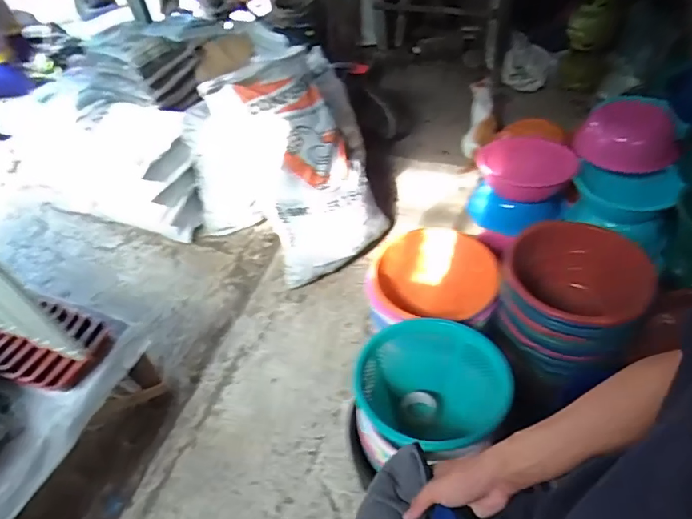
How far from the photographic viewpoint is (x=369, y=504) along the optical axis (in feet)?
1.942

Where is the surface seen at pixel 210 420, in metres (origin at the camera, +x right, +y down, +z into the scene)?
(-0.465, 0.552, 1.591)

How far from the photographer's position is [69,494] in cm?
137.4

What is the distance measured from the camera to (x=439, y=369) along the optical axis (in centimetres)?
115.3

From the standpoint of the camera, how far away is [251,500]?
139.2 centimetres

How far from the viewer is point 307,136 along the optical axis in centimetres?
167.2

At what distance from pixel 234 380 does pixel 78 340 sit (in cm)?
58.1

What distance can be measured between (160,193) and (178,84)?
1.628ft

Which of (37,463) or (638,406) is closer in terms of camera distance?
(638,406)

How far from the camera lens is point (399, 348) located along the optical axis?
1.155 m

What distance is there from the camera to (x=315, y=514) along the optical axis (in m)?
1.334

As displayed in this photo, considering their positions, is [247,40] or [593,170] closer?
[593,170]

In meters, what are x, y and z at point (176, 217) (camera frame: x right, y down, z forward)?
(-0.739, -0.183, 2.028)

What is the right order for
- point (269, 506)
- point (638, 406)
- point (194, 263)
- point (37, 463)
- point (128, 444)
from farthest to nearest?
point (194, 263) → point (128, 444) → point (269, 506) → point (37, 463) → point (638, 406)

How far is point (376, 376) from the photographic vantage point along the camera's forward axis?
1.100 metres

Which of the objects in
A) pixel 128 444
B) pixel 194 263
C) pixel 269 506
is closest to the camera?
pixel 269 506

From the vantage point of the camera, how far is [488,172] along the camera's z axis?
1.723m

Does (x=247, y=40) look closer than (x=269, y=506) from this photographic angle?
No

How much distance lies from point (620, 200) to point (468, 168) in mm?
807

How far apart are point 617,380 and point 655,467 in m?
0.206

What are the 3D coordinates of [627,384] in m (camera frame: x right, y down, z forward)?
(0.308, 0.136, 0.508)

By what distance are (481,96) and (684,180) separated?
1004 millimetres

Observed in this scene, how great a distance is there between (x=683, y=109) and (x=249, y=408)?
1.771 meters
